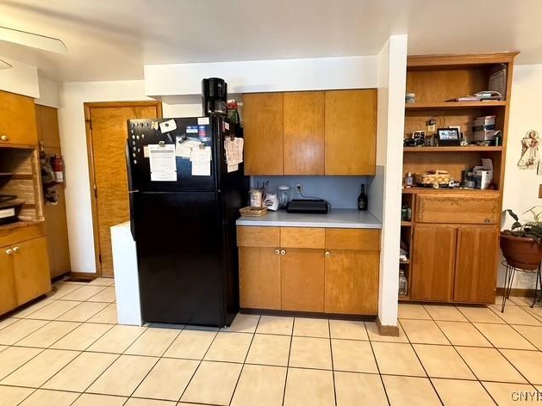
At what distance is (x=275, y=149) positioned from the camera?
113 inches

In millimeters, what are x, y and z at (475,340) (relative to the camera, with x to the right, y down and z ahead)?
(1549, 1043, 2386)

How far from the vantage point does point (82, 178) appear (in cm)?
369

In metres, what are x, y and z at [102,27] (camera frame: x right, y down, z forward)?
(-1.11, -1.16, 2.08)

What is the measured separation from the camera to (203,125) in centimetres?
236

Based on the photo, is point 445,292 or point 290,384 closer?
point 290,384

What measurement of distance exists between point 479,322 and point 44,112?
4.74 meters

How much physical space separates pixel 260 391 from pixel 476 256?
220 centimetres

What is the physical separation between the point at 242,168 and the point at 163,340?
62.4 inches

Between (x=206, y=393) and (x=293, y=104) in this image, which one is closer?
(x=206, y=393)

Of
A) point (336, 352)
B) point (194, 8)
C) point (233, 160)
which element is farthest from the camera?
point (233, 160)

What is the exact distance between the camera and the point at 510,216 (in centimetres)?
305

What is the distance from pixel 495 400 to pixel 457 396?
200 mm

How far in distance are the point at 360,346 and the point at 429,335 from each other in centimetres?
60

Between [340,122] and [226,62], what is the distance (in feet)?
3.80

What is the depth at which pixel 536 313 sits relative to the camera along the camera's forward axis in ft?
9.16

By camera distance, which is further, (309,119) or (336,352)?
(309,119)

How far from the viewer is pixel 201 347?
7.66 ft

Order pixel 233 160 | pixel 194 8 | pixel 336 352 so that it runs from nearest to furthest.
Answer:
pixel 194 8 < pixel 336 352 < pixel 233 160

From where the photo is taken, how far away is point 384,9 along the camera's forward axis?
1.88 metres

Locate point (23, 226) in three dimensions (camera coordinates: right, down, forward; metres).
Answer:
(-2.29, 0.22, 2.94)

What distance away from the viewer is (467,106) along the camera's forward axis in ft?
9.04

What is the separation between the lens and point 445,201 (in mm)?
2761
